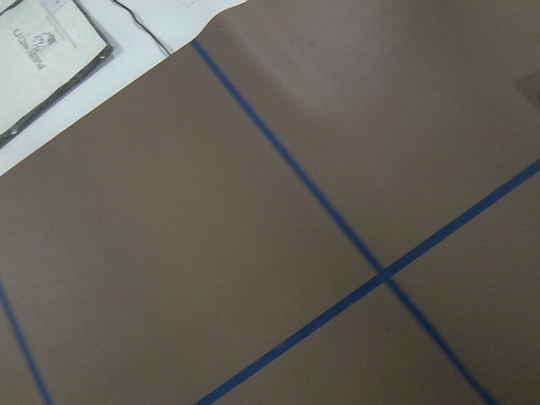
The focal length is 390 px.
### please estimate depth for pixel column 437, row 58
approximately 46 cm

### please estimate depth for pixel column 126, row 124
approximately 52 cm

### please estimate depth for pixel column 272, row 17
approximately 52 cm

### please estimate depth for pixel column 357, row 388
approximately 38 cm

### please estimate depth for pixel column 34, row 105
approximately 69 cm

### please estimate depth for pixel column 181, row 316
approximately 43 cm

